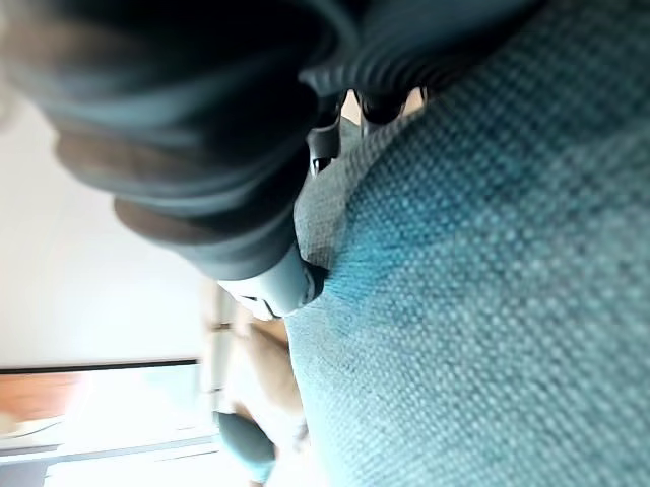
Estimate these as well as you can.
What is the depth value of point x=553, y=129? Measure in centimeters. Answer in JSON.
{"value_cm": 6.3}

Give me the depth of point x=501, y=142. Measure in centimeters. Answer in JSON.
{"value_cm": 7.2}

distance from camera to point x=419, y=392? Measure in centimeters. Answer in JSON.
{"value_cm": 10.2}

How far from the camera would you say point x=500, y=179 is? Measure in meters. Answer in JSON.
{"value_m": 0.073}

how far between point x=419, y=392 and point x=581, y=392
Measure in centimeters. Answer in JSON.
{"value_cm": 4.5}

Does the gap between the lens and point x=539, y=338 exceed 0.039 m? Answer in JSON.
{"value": true}

